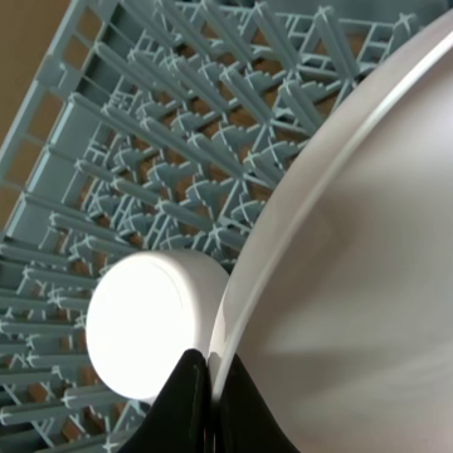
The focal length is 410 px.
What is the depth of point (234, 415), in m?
0.064
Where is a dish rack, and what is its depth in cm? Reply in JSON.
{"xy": [155, 175], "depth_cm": 38.7}
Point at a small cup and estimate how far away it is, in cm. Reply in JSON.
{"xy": [157, 293], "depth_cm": 27.2}
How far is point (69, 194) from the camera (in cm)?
46.7
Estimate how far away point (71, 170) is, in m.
0.462
